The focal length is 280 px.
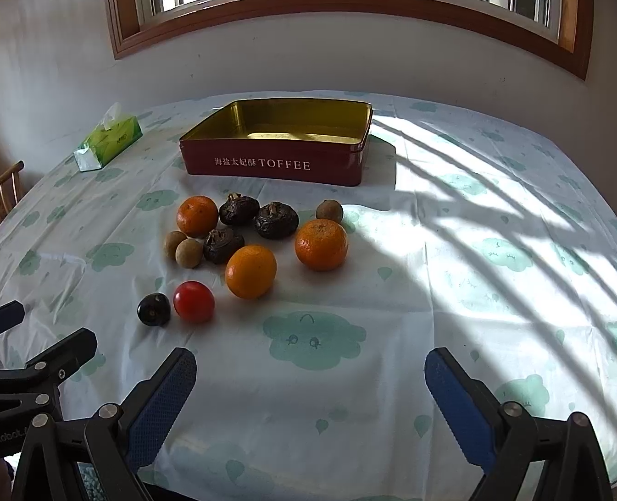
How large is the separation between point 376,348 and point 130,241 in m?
0.265

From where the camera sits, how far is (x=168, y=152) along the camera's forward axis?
41.9cm

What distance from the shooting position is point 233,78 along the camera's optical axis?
2.376 feet

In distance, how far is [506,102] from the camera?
57.6 centimetres

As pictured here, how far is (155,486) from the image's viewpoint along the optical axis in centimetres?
10.8

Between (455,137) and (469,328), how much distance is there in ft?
1.260

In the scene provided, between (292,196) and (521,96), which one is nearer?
(292,196)

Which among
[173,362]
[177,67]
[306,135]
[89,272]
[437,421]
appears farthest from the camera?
[177,67]

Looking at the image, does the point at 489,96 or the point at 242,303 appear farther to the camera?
the point at 489,96

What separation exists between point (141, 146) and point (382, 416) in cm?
58.0

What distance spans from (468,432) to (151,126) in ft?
2.437

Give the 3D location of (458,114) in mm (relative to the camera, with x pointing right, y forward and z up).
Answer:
(335, 517, 313)

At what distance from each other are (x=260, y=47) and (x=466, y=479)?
3.037ft

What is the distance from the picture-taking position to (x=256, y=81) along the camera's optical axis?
0.723 m

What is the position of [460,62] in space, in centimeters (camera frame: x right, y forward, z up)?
(40.1, 54.9, 51.4)

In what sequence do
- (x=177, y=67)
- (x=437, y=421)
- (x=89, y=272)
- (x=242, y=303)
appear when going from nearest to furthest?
(x=437, y=421)
(x=242, y=303)
(x=89, y=272)
(x=177, y=67)

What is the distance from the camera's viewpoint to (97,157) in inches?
15.96

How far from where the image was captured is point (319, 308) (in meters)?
0.200

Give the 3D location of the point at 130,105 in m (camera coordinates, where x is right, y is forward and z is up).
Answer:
(-0.681, 0.820, 0.572)

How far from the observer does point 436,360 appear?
0.097m

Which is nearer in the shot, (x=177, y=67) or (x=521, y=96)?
(x=521, y=96)

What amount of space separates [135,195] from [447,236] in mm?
384

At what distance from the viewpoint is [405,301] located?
0.653ft
